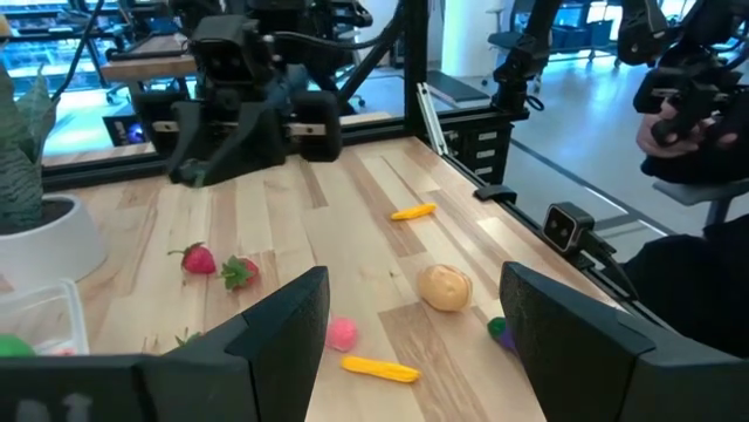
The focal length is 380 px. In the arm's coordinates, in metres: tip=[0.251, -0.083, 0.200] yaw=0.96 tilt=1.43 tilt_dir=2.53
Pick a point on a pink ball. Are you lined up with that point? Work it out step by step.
Pink ball: at (342, 335)
Where the gripper would land if it went straight down: below the image
Gap right in the image ≈ -0.046 m
Gap up in the image ≈ 0.158 m
Image right, in the arm's axes = (cos(yaw), sin(yaw)) = (cos(0.96), sin(0.96)) = (0.574, 0.819)
Image up, in the arm's axes = (-sin(yaw), cos(yaw)) = (-0.819, 0.574)
Move = gap right · image right + gap up · image up = -0.046 · (0.574, 0.819) + 0.158 · (-0.819, 0.574) = (-0.156, 0.053) m
New position = tip + move = (0.251, -0.083) + (-0.156, 0.053) = (0.095, -0.030) m
Length of the move = √((-0.156)² + 0.053²) = 0.165 m
Lined up (within 0.02 m)? 0.165 ≥ 0.02, so no
